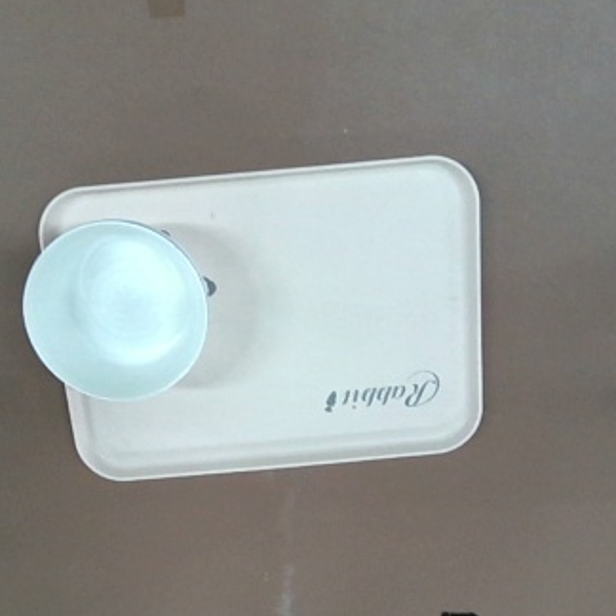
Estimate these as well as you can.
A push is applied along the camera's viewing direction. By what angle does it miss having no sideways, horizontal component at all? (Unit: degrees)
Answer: 13
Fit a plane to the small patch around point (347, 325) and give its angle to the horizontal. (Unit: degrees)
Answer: 1
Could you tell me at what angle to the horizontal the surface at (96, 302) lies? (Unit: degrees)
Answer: 6
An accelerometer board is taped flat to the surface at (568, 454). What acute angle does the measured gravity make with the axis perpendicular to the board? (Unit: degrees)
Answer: 0
